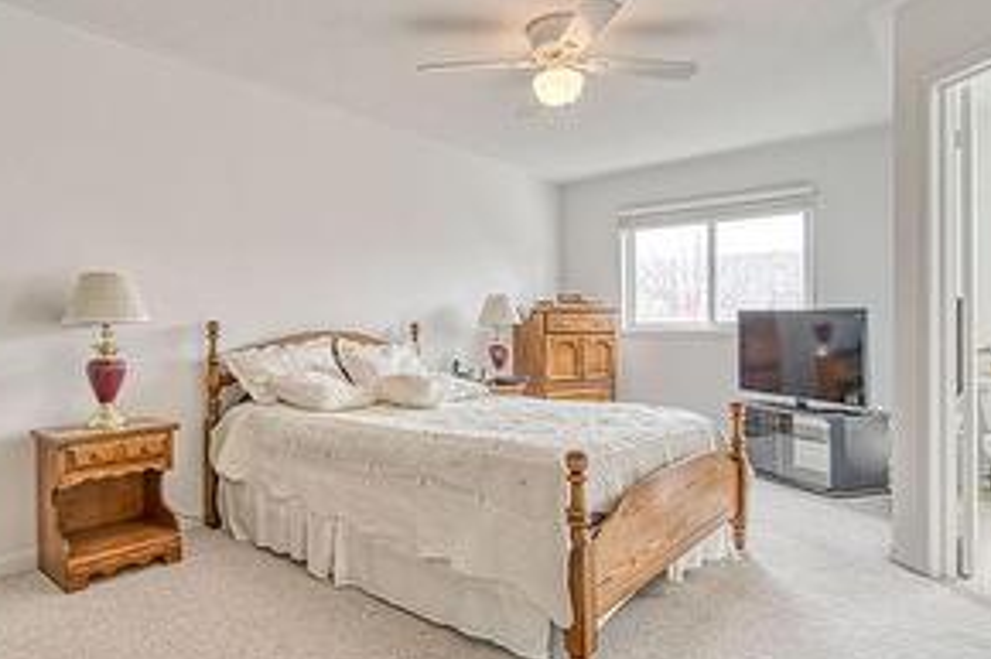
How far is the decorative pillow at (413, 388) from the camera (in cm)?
369.5
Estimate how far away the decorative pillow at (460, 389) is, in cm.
410.9
